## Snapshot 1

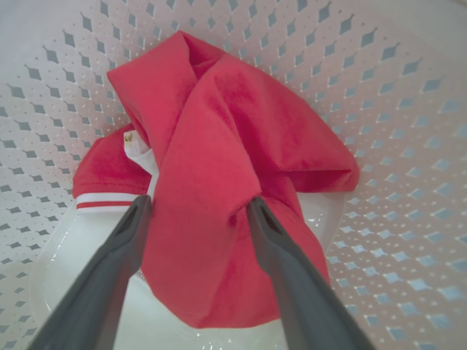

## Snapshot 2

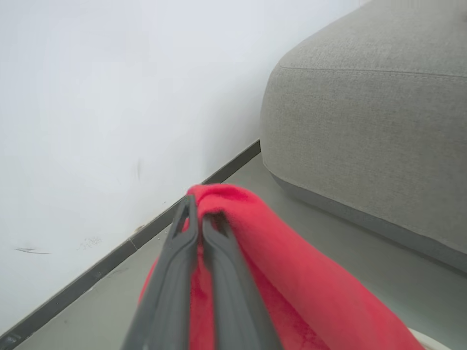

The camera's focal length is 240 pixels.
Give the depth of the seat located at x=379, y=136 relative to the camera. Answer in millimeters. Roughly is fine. 353
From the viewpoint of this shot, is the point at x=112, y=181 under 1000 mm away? yes
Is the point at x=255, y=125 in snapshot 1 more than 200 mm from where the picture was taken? no
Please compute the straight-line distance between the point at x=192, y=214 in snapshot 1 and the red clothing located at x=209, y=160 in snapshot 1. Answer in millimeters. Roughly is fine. 28
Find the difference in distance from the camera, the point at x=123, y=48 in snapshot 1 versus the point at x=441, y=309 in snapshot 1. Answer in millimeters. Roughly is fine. 48
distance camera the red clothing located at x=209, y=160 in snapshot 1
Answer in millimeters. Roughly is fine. 114
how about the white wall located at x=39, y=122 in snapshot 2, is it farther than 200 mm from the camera yes
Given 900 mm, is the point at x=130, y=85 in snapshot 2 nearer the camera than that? yes
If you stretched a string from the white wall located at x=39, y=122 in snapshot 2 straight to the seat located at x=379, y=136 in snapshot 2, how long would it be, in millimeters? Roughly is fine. 547
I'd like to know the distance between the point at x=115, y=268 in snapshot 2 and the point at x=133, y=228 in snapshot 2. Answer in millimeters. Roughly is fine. 113
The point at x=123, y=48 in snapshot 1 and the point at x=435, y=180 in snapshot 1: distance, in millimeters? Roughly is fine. 203
